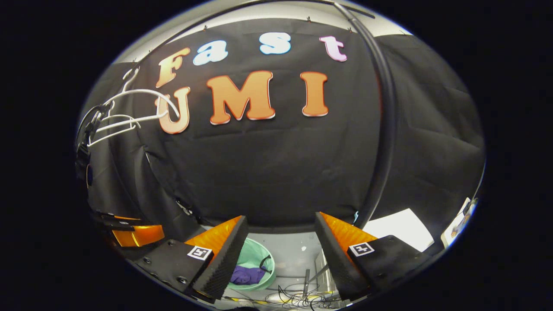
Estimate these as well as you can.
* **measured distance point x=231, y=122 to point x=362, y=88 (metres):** 0.90
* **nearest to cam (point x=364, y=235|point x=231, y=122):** point x=364, y=235
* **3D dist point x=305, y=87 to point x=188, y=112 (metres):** 0.75
